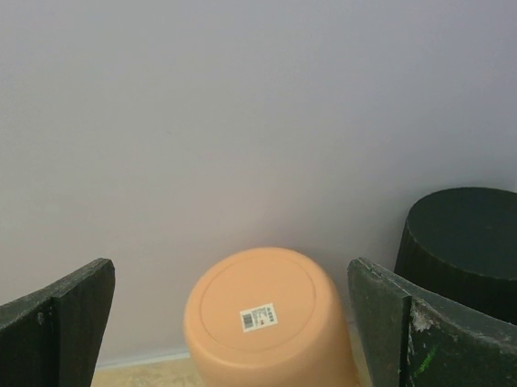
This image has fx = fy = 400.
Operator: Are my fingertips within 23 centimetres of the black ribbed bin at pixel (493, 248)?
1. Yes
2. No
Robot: 2
